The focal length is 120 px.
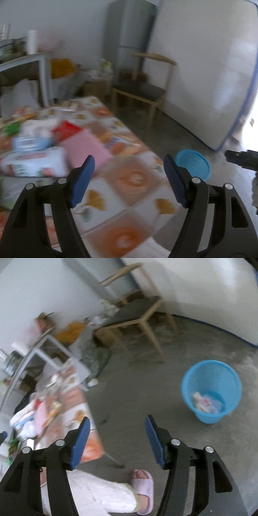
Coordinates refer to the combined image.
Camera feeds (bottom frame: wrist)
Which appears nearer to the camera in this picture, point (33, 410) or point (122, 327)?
point (33, 410)

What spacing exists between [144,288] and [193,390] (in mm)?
1383

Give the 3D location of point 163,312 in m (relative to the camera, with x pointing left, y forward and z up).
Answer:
(-0.451, 1.270, 0.918)

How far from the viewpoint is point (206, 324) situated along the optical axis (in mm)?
832

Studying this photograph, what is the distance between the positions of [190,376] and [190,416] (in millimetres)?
224

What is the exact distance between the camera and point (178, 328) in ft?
3.31

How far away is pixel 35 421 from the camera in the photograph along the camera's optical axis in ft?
1.04

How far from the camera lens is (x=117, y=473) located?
57.5cm

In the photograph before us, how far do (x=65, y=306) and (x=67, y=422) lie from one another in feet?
7.11

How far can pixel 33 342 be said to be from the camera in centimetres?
76.4

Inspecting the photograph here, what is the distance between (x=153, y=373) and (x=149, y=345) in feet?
1.17

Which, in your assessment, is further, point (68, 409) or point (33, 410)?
point (33, 410)

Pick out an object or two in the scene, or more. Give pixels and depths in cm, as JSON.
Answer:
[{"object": "blue basket", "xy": [211, 377], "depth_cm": 48.2}]

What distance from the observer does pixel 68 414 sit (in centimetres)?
29.2

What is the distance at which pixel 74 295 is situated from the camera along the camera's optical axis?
149.4 centimetres

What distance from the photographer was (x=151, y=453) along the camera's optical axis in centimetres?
56.6

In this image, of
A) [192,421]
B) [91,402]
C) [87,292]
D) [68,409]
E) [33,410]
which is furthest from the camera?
[87,292]

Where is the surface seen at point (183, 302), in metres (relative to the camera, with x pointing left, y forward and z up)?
(-0.532, 0.868, 0.791)
